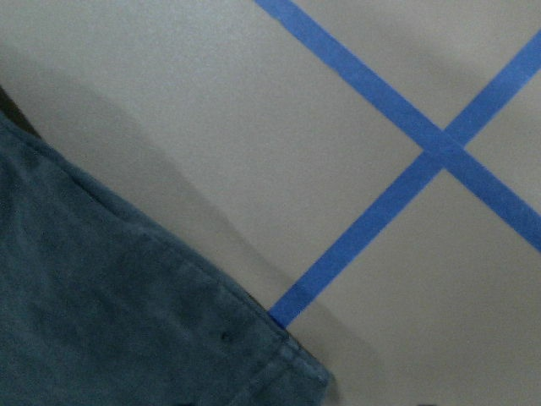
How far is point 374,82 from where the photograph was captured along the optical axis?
16.1cm

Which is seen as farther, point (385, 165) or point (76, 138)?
point (76, 138)

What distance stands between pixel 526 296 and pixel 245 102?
0.447 feet

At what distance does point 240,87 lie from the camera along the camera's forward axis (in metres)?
0.17

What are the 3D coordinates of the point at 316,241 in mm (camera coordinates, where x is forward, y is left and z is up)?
(164, -19, -17)

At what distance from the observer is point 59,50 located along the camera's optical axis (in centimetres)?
19.0

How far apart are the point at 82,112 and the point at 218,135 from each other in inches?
2.74

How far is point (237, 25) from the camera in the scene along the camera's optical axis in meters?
0.17

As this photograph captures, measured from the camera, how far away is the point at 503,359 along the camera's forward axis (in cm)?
14.9

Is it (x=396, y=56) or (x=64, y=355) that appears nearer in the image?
(x=396, y=56)

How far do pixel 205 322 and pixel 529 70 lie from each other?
165mm

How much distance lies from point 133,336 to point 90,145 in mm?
91

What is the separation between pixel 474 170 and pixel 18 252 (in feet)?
0.67

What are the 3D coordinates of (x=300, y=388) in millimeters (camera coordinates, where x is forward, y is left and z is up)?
(161, -12, -77)

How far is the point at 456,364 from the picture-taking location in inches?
6.00

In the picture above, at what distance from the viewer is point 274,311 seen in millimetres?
167

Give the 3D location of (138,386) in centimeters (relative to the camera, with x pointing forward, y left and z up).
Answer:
(17.4, 5.9, -8.2)

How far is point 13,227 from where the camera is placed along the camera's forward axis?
0.604 ft

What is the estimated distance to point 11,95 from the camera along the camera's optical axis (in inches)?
7.68

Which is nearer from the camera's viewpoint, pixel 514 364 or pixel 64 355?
pixel 514 364

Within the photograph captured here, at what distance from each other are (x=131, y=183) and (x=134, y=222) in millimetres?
20
